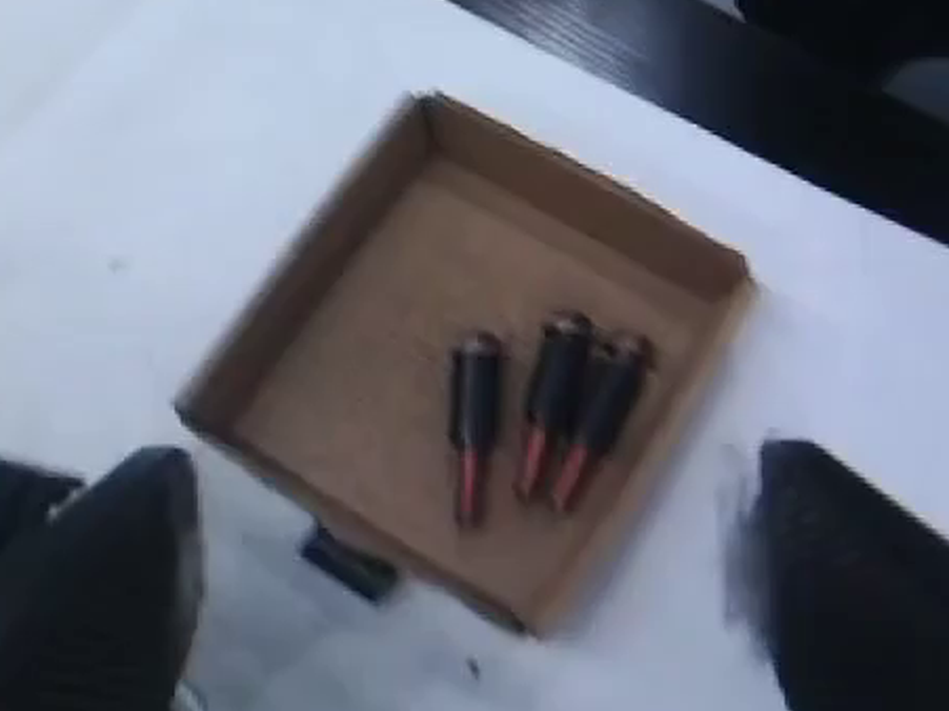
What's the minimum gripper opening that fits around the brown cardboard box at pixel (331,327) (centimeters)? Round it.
15 cm
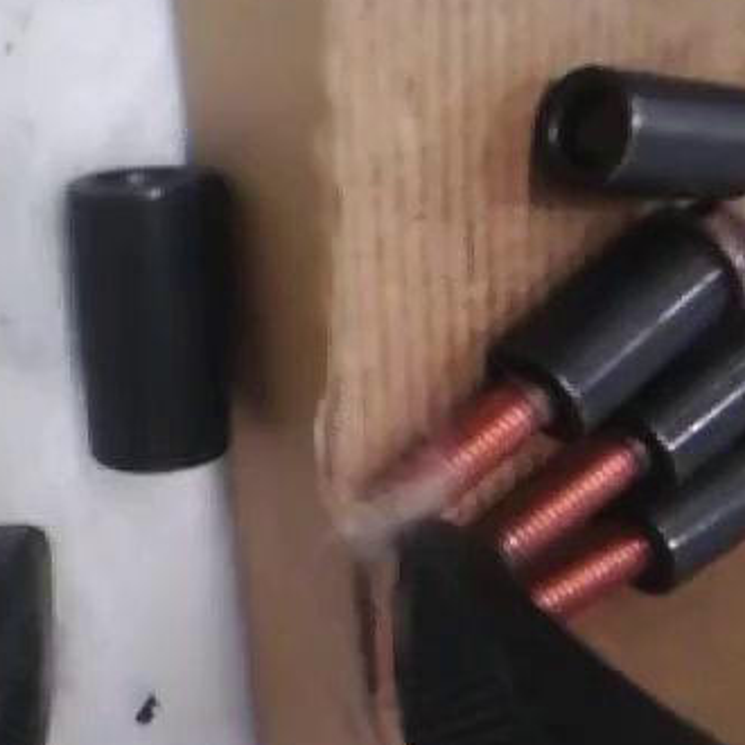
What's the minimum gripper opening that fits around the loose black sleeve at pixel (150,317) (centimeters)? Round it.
2 cm
